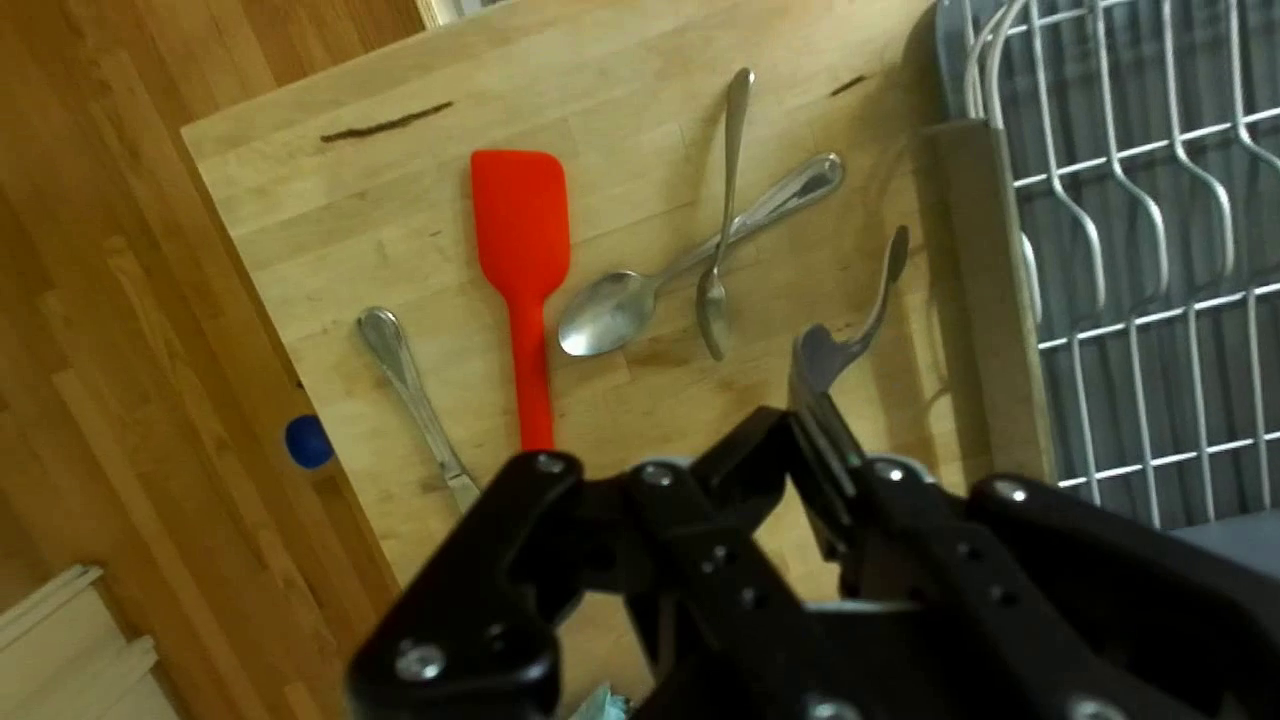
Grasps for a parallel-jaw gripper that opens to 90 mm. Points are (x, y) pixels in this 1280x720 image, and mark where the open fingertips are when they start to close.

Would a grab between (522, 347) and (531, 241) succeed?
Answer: No

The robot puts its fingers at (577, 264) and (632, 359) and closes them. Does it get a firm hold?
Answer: Yes

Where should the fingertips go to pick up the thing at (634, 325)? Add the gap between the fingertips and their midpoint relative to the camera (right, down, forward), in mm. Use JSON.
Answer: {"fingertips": [[584, 266], [633, 353]], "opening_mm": 62, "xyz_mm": [-22, -33, 450]}

